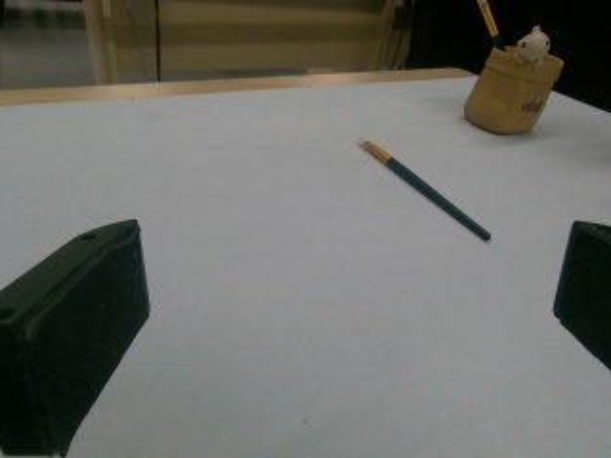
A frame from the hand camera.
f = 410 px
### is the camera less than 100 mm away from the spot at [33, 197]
Nope

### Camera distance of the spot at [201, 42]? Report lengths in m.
1.536 m

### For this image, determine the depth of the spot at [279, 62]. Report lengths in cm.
171.6 cm

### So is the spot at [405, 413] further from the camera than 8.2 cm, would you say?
Yep

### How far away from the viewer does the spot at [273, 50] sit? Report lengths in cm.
167.5 cm

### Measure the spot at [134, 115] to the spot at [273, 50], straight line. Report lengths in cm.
145.7 cm

